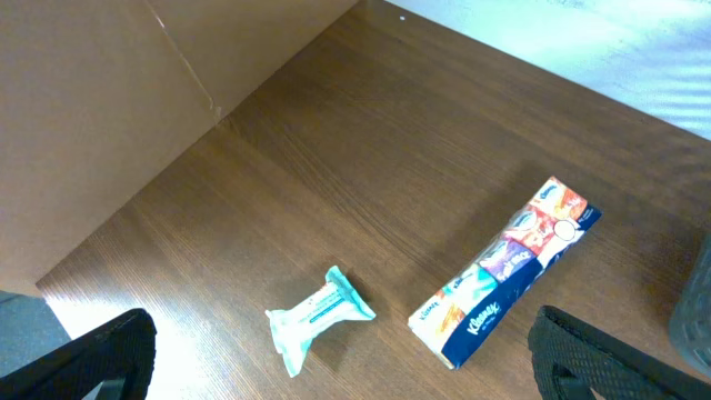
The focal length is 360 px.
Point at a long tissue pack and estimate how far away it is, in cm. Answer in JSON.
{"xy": [458, 317], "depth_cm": 40.3}
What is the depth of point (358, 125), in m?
0.614
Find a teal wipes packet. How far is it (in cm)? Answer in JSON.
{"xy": [334, 305], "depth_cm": 43.7}
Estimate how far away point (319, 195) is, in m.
0.562
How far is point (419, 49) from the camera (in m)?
0.679
